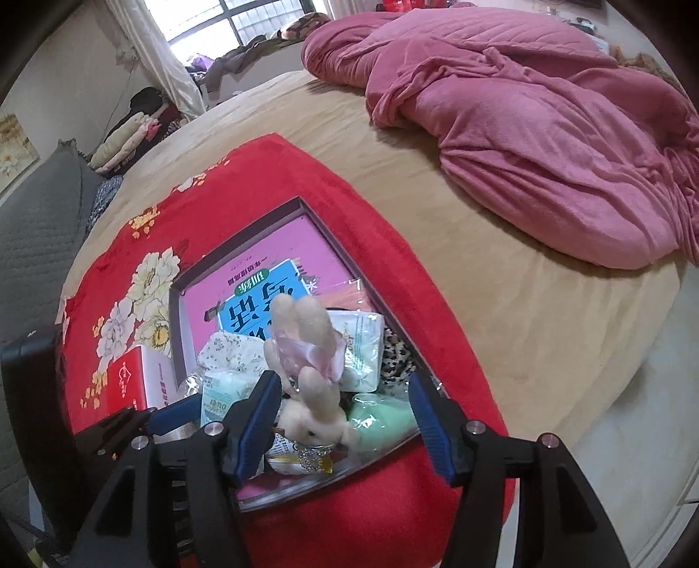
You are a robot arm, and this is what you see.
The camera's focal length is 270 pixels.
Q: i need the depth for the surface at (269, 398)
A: 4 inches
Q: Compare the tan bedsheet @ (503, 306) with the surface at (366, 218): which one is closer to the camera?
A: The tan bedsheet @ (503, 306)
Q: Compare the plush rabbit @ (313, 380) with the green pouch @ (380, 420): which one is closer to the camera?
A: The plush rabbit
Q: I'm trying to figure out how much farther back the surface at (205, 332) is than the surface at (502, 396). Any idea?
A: 4 inches
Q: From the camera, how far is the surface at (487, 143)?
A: 9 inches
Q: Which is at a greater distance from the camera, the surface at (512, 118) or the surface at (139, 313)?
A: The surface at (139, 313)
